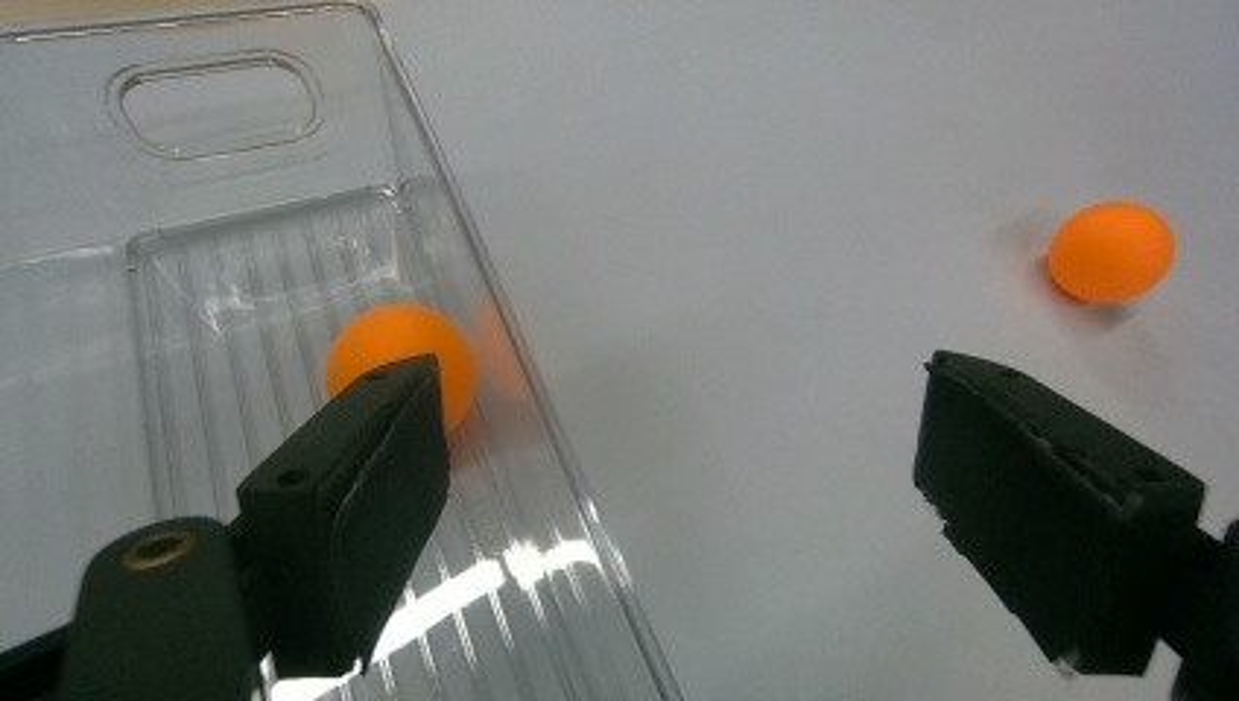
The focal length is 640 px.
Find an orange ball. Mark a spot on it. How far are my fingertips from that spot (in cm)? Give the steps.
Where the fingertips would meet: pixel (673, 393), depth ≈ 11.4 cm
Orange ball: pixel (1111, 249), depth ≈ 23.8 cm
Ahead = object depth − fingertip depth = 23.8 − 11.4 = 12.4 cm
Right of the fingertips ≈ 17.6 cm
Down from the fingertips ≈ -4.6 cm
Distance = √(ahead² + right² + down²) = √(12.4² + 17.6² + (-4.6)²) = 22.0 cm
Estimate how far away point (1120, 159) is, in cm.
32.0
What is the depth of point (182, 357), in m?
0.198
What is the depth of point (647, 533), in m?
0.191
